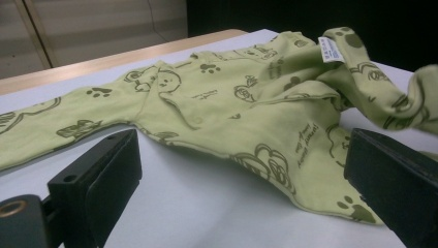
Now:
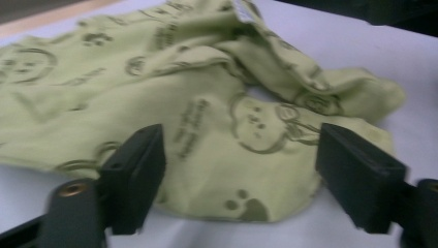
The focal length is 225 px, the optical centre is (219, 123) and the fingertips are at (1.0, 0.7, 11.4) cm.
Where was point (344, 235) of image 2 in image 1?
out of view
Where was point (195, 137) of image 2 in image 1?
[306, 152]
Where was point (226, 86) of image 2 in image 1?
[328, 116]
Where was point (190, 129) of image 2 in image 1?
[304, 145]
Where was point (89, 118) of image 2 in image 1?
[246, 125]
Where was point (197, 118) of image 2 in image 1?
[308, 137]
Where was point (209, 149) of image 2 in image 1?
[317, 162]
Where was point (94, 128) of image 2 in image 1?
[251, 133]
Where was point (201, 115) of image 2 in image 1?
[312, 135]
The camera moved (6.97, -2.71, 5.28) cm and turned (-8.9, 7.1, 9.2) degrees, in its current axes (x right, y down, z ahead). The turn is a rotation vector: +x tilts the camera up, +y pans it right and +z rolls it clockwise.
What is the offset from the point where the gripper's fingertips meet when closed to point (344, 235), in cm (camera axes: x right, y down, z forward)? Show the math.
Same point in image 1: out of view, so can't triangulate
Depth by eye ≈ 12.2 cm
Right of the camera = (x - centre x) × depth / focal length = (344 - 219) × 12.2 / 225 = 6.8 cm
Down from the camera = (y - centre y) × depth / focal length = (235 - 123) × 12.2 / 225 = 6.1 cm
From the fingertips = (right, down, depth) - fingertips = (6.8, 6.1, 12.2) - (1.0, 0.7, 11.4) = (5.8, 5.4, 0.8) cm
Would closing now pinch that exact spot? no
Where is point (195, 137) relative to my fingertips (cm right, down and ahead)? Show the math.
Same point in image 1: (306, 152)
Lens distortion: small
Without the rotation = (306, 152) rotated by (8.9, -7.1, -9.2) degrees = (276, 105)
Shift in x = 276 - 195 = 81 px
Pixels from centre = 276 - 219 = 57 px
Depth = (focal length × move right - pixels from centre × move ahead) / shift = (225 × 6.97 - 57 × 5.28) / 81 = (1568.25 - 300.96) / 81 = 1267.29 / 81 = 15.6 cm
Right of the camera = (x - centre x) × depth / focal length = (195 - 219) × 15.6 / 225 = -1.7 cm
Down from the camera = (y - centre y) × depth / focal length = (137 - 123) × 15.6 / 225 = 1.0 cm
From the fingertips = (right, down, depth) - fingertips = (-1.7, 1.0, 15.6) - (1.0, 0.7, 11.4) = (-2.7, 0.3, 4.2) cm
Would closing now pinch that exact spot? no
